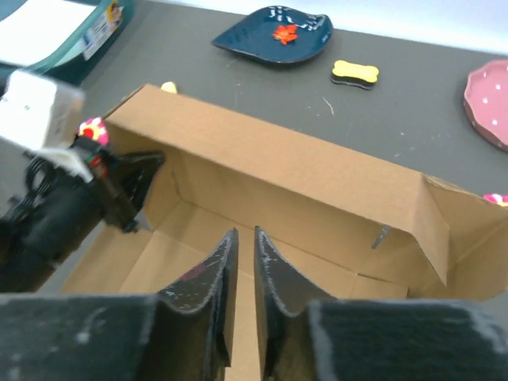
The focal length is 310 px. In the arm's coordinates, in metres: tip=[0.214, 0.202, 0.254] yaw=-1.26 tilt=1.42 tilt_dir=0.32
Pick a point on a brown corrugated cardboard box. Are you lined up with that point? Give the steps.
Brown corrugated cardboard box: at (438, 222)
Going straight down, the gripper lands at: (267, 319)
Offset right in the picture ≈ 0.150 m
Offset up in the picture ≈ 0.053 m
Picture right, in the arm's axes = (cos(yaw), sin(yaw)) = (cos(-1.26), sin(-1.26)) = (0.306, -0.952)
Picture up, in the arm's axes = (-sin(yaw), cos(yaw)) = (0.952, 0.306)
Move = offset right × picture right + offset up × picture up = 0.150 × (0.306, -0.952) + 0.053 × (0.952, 0.306) = (0.096, -0.127) m
Target = tip + move = (0.214, 0.202) + (0.096, -0.127) = (0.310, 0.075) m
Distance to move = √(0.096² + (-0.127)²) = 0.159 m
Lined up (within 0.02 m)? 0.159 ≥ 0.02, so no
